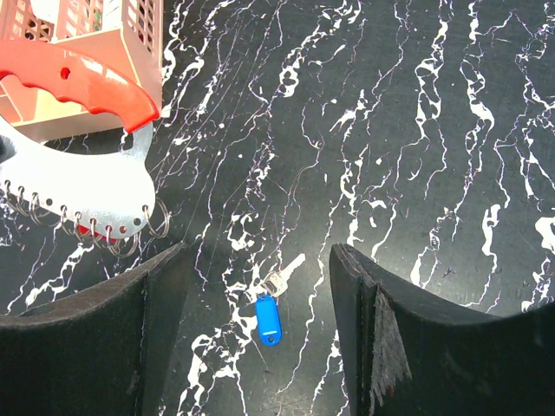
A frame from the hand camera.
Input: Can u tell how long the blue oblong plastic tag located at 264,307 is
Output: Approx. 4.8 cm.
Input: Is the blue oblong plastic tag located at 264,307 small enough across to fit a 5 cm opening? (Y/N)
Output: Y.
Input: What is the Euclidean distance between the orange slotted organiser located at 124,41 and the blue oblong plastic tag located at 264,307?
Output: Approx. 31.9 cm.
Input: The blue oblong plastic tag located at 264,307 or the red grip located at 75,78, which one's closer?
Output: The red grip.
